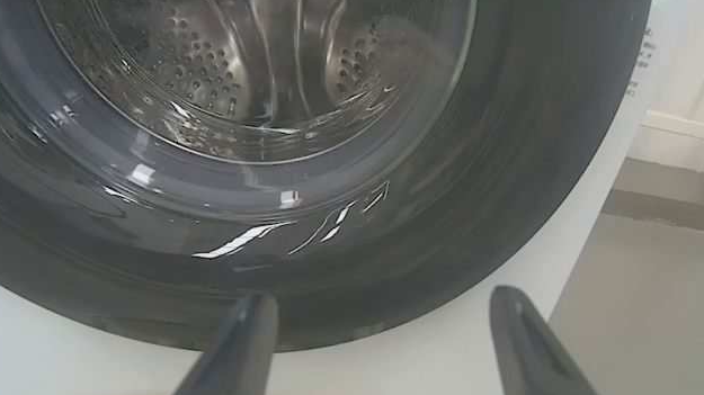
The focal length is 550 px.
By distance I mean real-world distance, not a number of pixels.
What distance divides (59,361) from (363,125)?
1.057 ft

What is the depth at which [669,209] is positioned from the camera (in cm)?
136.4

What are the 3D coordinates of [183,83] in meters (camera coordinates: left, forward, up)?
(0.119, 0.416, 0.080)

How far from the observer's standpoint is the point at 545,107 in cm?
34.1

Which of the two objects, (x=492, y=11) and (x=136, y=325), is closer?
(x=492, y=11)

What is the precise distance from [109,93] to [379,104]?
0.189m

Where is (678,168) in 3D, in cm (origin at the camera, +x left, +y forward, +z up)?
(-97.6, 157.6, 8.7)

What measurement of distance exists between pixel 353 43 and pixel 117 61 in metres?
0.163

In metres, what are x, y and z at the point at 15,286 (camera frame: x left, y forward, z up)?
(0.230, 0.392, -0.062)

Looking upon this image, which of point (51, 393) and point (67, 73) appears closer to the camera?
point (67, 73)

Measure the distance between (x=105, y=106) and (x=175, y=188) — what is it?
0.073 metres

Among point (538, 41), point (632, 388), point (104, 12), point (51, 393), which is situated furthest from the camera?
point (632, 388)

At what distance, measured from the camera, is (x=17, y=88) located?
14.92 inches

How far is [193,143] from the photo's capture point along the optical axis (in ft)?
1.417

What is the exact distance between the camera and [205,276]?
15.66 inches

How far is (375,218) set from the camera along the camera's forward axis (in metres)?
0.396

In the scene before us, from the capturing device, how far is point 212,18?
15.66 inches

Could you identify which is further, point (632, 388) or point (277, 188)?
point (632, 388)

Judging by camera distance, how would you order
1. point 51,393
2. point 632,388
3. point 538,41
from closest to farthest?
point 538,41 < point 51,393 < point 632,388

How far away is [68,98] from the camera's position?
1.306 feet

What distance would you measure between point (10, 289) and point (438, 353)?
0.339m

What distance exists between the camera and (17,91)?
0.379m

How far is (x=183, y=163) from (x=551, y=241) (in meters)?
0.295
